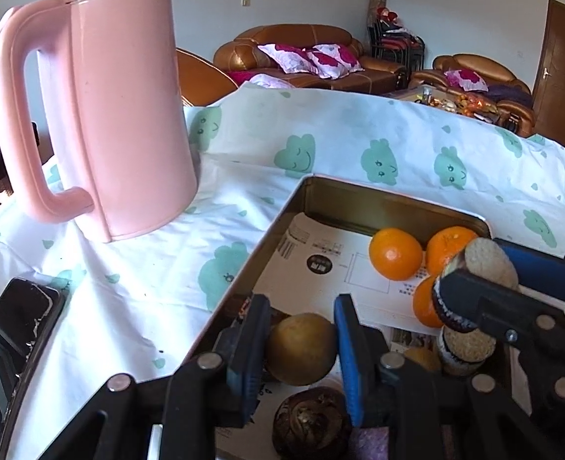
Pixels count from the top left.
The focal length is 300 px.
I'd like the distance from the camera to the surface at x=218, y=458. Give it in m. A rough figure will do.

0.08m

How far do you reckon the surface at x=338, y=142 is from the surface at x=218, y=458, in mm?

321mm

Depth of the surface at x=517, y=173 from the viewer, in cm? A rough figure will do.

32cm

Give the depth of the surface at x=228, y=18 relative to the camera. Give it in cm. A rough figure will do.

219cm

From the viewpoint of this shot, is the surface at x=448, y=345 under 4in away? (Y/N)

N

